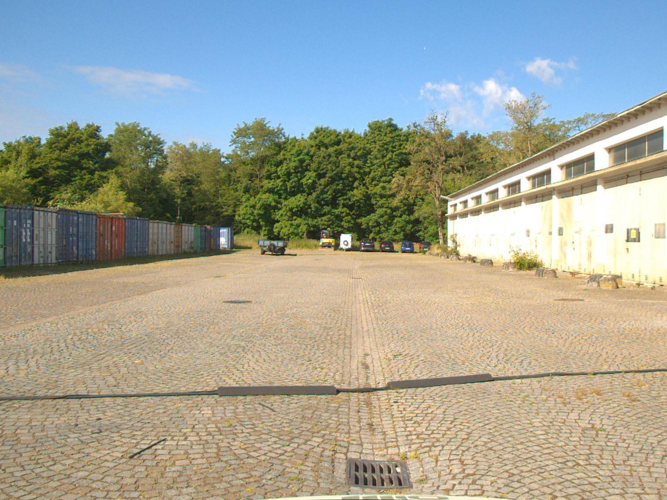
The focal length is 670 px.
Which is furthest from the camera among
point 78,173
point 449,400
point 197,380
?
point 78,173

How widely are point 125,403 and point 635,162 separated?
20313 mm

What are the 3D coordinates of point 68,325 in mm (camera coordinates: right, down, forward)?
(-4732, 1279, 12215)

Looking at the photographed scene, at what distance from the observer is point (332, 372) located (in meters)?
7.95

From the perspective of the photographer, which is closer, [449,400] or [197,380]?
[449,400]

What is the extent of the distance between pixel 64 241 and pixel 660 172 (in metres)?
26.4

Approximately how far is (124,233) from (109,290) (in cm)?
2265

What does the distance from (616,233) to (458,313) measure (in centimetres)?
1373

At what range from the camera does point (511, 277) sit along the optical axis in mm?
25947

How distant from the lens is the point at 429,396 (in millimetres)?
6791

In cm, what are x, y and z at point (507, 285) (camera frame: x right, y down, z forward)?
(562, 109, 2152)

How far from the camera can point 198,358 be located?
860 centimetres

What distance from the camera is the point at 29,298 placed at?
1707cm

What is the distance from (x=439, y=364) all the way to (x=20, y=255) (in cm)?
2489

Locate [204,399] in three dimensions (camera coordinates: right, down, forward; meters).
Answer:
(-1.24, 1.38, 6.56)

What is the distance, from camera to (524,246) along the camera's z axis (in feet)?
125

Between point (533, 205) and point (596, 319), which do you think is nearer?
point (596, 319)

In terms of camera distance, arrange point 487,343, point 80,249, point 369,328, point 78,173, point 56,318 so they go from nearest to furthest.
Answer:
1. point 487,343
2. point 369,328
3. point 56,318
4. point 80,249
5. point 78,173

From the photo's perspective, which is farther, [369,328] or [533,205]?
[533,205]

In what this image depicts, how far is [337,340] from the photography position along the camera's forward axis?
10589 millimetres

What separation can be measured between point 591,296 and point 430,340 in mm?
7923

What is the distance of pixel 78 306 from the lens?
51.2 feet

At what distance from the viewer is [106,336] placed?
1054cm
